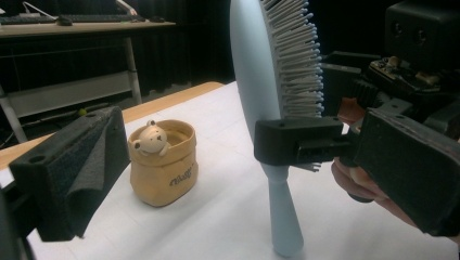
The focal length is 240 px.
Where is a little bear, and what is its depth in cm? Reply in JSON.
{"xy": [150, 139], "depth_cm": 22.9}
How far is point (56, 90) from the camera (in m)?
1.47
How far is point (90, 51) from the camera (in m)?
1.55
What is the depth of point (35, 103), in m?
1.41
